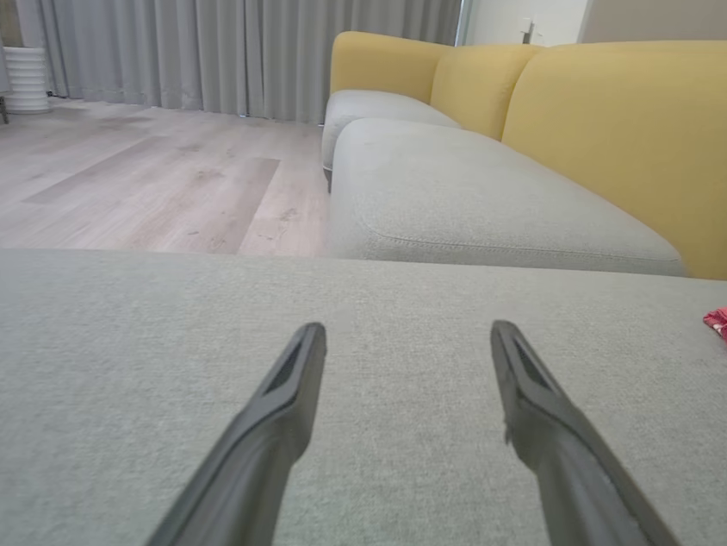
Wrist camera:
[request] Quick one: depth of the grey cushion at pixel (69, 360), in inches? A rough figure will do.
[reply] roughly 9 inches
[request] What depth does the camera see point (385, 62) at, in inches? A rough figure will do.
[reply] roughly 101 inches
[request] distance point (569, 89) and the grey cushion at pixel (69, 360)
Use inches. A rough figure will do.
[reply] roughly 50 inches
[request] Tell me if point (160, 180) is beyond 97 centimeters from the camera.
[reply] yes
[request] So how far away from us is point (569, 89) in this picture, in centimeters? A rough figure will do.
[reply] roughly 111 centimeters
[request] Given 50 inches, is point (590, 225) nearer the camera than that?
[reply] yes
